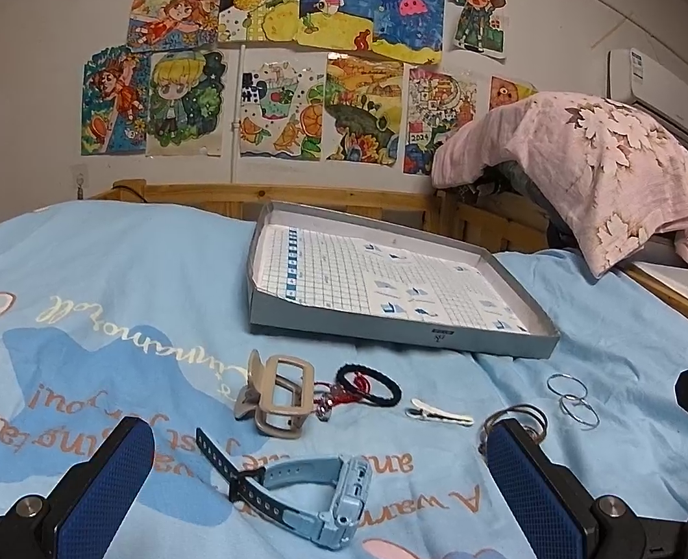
(1) How far off is the shallow grey box tray at pixel (396, 333) from the white clip at pixel (435, 414)?
Options: 0.04 meters | 0.02 meters | 0.09 meters
Solution: 0.09 meters
(2) Tell me how far into the scene the spot at pixel (417, 38) sits, measured from the camera.
Options: 1.18 meters | 0.56 meters
Solution: 1.18 meters
(3) Tell me which of the shallow grey box tray at pixel (396, 333) and the spot at pixel (397, 230) is more distant from the lens.
Options: the spot at pixel (397, 230) | the shallow grey box tray at pixel (396, 333)
Solution: the spot at pixel (397, 230)
